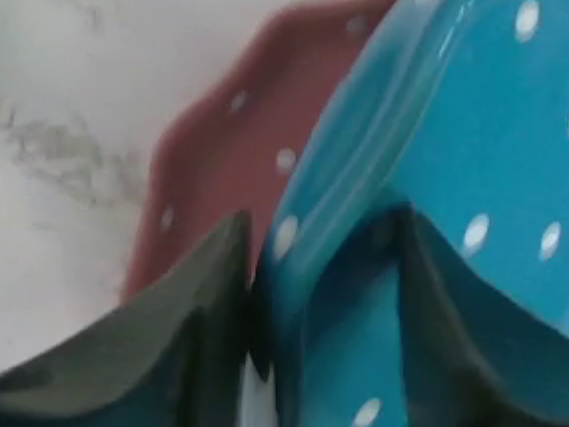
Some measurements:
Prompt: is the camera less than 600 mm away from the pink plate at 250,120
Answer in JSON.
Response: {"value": true}

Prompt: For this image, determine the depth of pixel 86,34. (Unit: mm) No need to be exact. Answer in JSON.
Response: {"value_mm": 246}

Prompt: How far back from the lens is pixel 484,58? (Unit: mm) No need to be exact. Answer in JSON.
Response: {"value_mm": 147}

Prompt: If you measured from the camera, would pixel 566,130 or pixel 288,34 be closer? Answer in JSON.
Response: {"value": "pixel 566,130"}

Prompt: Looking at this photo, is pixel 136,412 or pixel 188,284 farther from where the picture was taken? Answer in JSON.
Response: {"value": "pixel 188,284"}

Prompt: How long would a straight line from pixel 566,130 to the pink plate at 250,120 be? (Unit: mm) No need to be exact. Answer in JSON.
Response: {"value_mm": 109}

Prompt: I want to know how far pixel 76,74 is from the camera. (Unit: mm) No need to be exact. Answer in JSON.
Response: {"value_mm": 246}

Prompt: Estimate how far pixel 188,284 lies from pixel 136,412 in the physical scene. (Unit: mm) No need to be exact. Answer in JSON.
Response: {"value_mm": 43}

